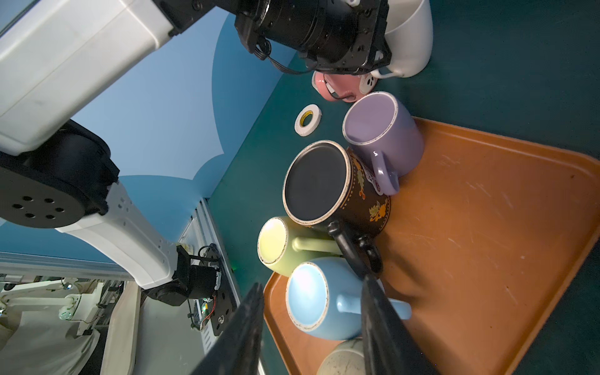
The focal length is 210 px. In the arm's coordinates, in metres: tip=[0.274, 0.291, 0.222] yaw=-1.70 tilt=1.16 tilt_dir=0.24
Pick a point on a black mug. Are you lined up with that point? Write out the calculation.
Black mug: at (336, 201)
Going straight down, the gripper lands at: (421, 309)
Error right in the image: about -0.032 m
Error up in the image: about 0.091 m
Image right, in the arm's axes = (cos(yaw), sin(yaw)) = (cos(-1.70), sin(-1.70)) = (-0.129, -0.992)
Image up, in the arm's axes = (-sin(yaw), cos(yaw)) = (0.992, -0.129)
Move = error right * image right + error up * image up = -0.032 * (-0.129, -0.992) + 0.091 * (0.992, -0.129) = (0.094, 0.020) m
New position = tip + move = (0.274, 0.291) + (0.094, 0.020) = (0.368, 0.311) m
Length of the move = sqrt(0.094^2 + 0.020^2) = 0.096 m
Lined up (within 0.02 m)? 0.096 >= 0.02, so no
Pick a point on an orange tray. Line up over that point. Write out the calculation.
Orange tray: at (486, 241)
Going straight down, the gripper lands at: (421, 309)
Error right in the image: about 0.078 m
Error up in the image: about 0.057 m
Image right, in the arm's axes = (cos(yaw), sin(yaw)) = (cos(-1.70), sin(-1.70)) = (-0.129, -0.992)
Image up, in the arm's axes = (-sin(yaw), cos(yaw)) = (0.992, -0.129)
Move = error right * image right + error up * image up = 0.078 * (-0.129, -0.992) + 0.057 * (0.992, -0.129) = (0.046, -0.085) m
New position = tip + move = (0.274, 0.291) + (0.046, -0.085) = (0.320, 0.206) m
Length of the move = sqrt(0.046^2 + (-0.085)^2) = 0.097 m
Lined up before the move (within 0.02 m)? 0.097 >= 0.02, so no
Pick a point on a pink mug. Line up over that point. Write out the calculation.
Pink mug: at (347, 87)
Going straight down, the gripper lands at: (421, 309)
Error right in the image: about -0.022 m
Error up in the image: about 0.313 m
Image right, in the arm's axes = (cos(yaw), sin(yaw)) = (cos(-1.70), sin(-1.70)) = (-0.129, -0.992)
Image up, in the arm's axes = (-sin(yaw), cos(yaw)) = (0.992, -0.129)
Move = error right * image right + error up * image up = -0.022 * (-0.129, -0.992) + 0.313 * (0.992, -0.129) = (0.313, -0.019) m
New position = tip + move = (0.274, 0.291) + (0.313, -0.019) = (0.587, 0.272) m
Length of the move = sqrt(0.313^2 + (-0.019)^2) = 0.314 m
Lined up before the move (within 0.02 m)? 0.314 >= 0.02, so no
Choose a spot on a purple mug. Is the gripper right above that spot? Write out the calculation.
Purple mug: at (380, 130)
Going straight down, the gripper lands at: (421, 309)
Error right in the image: about 0.021 m (as if seen from straight overhead; perspective puts the point's pixel left of the landing spot)
Error up in the image: about 0.169 m
Image right, in the arm's axes = (cos(yaw), sin(yaw)) = (cos(-1.70), sin(-1.70)) = (-0.129, -0.992)
Image up, in the arm's axes = (-sin(yaw), cos(yaw)) = (0.992, -0.129)
Move = error right * image right + error up * image up = 0.021 * (-0.129, -0.992) + 0.169 * (0.992, -0.129) = (0.165, -0.043) m
New position = tip + move = (0.274, 0.291) + (0.165, -0.043) = (0.439, 0.248) m
Length of the move = sqrt(0.165^2 + (-0.043)^2) = 0.171 m
Lined up (within 0.02 m)? 0.171 >= 0.02, so no
